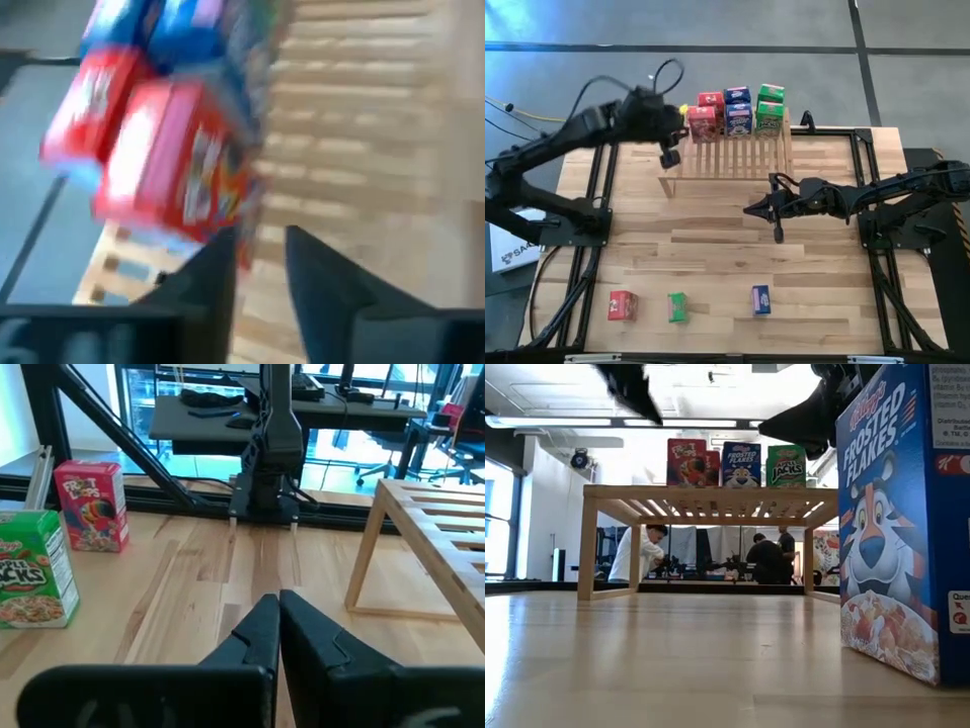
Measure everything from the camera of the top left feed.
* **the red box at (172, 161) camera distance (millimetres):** 144
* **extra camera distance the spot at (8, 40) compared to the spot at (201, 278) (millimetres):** 2387
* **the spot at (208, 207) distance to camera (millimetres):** 164
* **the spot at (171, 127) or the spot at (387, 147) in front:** spot at (171, 127)
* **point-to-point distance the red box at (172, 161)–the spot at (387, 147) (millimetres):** 173
